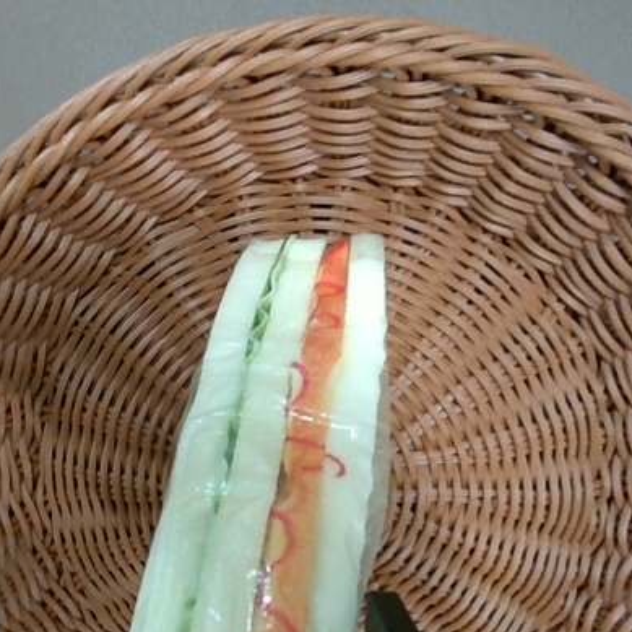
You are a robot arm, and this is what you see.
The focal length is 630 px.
Query: How far are the gripper fingertips from the wrapped sandwich at 270,504?
Result: Approx. 3.9 cm
